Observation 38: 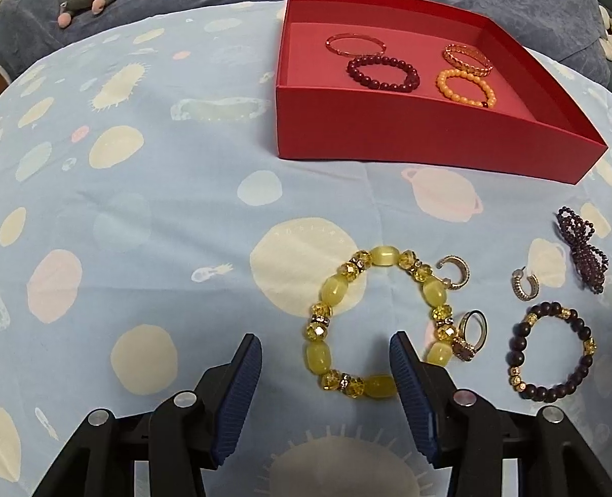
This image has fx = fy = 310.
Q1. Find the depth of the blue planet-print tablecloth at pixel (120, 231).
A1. About 152mm

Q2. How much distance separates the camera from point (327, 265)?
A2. About 144mm

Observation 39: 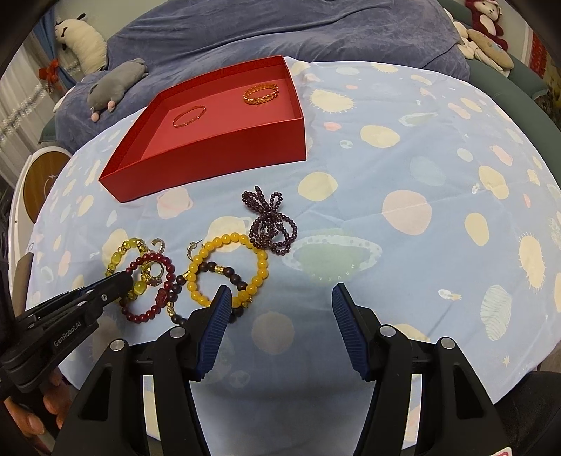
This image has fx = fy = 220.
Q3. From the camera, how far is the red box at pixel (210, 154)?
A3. About 183mm

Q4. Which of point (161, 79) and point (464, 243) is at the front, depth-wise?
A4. Point (464, 243)

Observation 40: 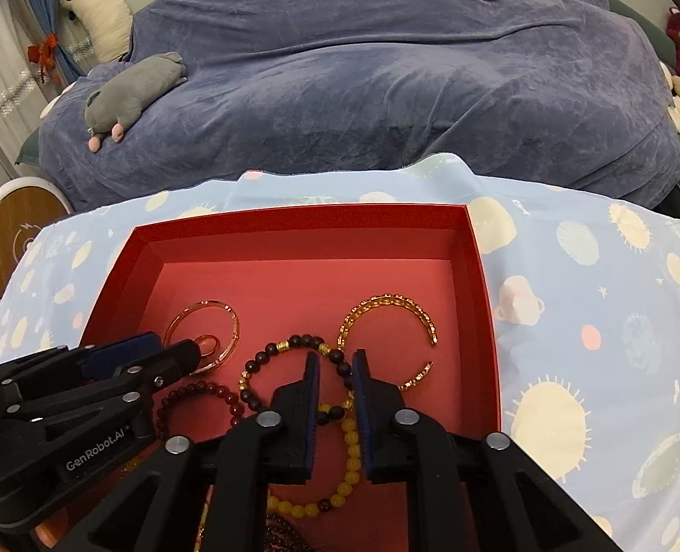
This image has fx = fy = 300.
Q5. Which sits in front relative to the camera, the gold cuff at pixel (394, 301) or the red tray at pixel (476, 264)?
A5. The red tray

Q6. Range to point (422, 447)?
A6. About 64mm

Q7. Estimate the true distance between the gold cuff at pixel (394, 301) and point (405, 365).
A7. About 40mm

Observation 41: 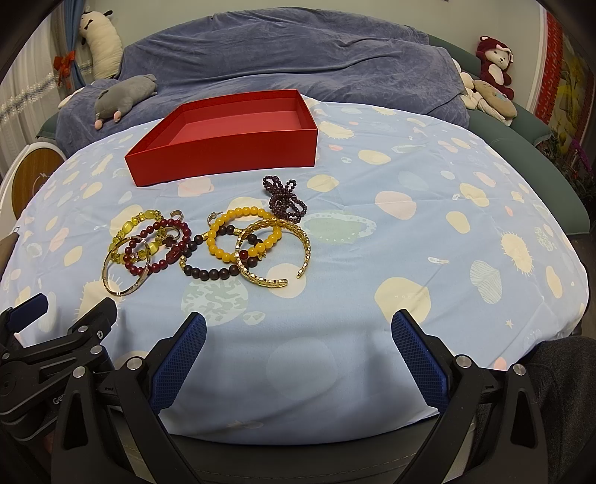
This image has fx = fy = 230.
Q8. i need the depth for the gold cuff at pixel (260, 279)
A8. About 158mm

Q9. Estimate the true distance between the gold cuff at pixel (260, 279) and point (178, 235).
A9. About 97mm

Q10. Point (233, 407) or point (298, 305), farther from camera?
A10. Point (298, 305)

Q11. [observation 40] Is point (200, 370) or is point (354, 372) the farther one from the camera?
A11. Point (200, 370)

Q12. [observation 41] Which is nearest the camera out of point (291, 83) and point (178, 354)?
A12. Point (178, 354)

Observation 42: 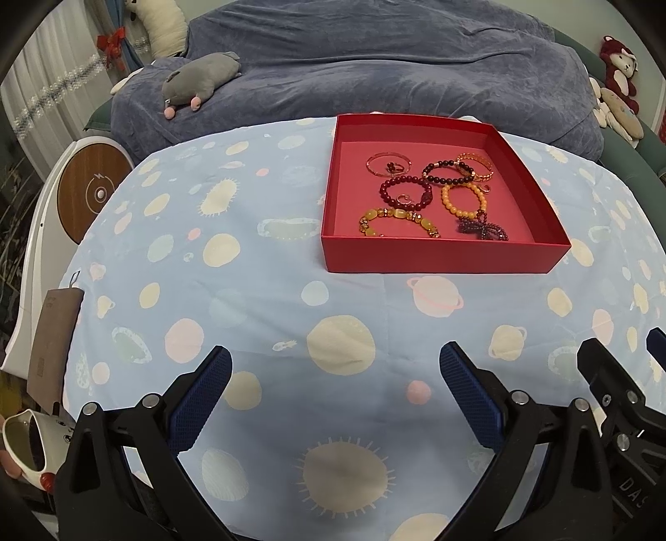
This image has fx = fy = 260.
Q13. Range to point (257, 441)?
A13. About 156mm

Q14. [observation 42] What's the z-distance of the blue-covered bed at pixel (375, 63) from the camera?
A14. About 768mm

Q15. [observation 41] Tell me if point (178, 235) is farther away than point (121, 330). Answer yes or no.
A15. Yes

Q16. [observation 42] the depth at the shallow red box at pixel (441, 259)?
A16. About 201mm

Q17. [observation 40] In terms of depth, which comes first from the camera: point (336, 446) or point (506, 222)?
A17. Point (336, 446)

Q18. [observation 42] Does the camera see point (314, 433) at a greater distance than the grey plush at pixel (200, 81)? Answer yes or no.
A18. No

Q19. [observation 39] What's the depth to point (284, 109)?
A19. About 255mm

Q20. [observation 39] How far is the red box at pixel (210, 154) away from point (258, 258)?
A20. About 107mm

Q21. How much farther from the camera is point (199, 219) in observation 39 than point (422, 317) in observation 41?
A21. 43mm

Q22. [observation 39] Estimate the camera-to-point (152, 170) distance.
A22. About 188mm

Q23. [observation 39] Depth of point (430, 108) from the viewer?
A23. About 229mm

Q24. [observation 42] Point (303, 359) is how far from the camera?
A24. About 192mm

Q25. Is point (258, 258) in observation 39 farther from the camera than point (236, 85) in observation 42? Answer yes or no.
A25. No

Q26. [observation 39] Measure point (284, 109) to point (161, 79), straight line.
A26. About 898mm

